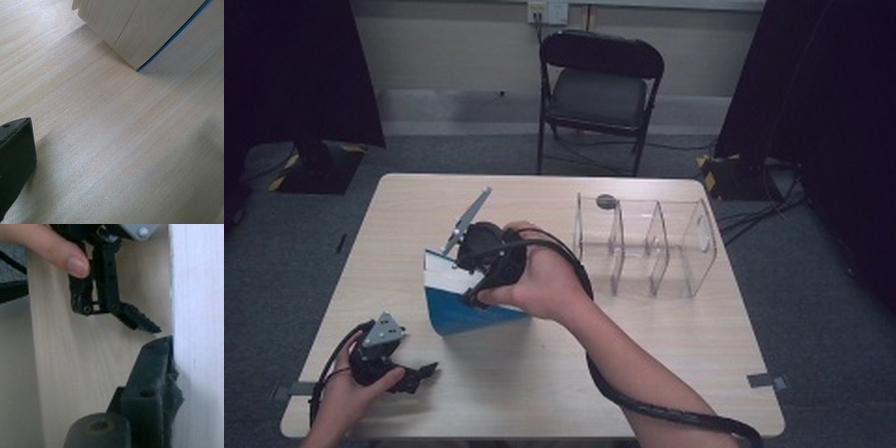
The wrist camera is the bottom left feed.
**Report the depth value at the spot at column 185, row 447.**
About 8.6 centimeters

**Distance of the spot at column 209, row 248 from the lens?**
About 8.0 centimeters

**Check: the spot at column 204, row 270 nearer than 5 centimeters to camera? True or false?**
False

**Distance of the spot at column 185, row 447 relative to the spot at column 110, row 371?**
About 24.4 centimeters

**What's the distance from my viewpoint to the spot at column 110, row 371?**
About 32.9 centimeters

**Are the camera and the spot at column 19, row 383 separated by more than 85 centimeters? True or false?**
False

